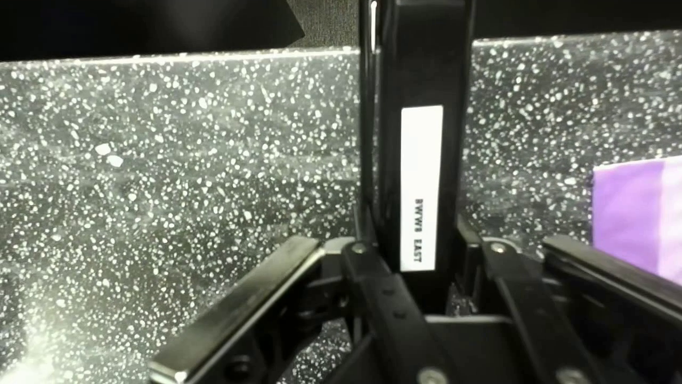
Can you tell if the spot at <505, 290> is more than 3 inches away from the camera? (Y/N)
Y
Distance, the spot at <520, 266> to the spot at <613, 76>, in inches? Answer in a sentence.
As the crow flies, the spot at <520, 266> to the spot at <613, 76> is 4.3 inches.
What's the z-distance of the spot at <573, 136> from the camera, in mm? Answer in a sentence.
The z-distance from the camera to the spot at <573, 136> is 178 millimetres.
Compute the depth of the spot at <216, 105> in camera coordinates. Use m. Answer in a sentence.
In this image, the depth of the spot at <216, 105> is roughly 0.175 metres.
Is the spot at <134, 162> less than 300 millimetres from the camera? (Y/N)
Y
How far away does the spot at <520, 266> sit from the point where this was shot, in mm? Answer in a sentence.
The camera sees the spot at <520, 266> at a depth of 120 millimetres.
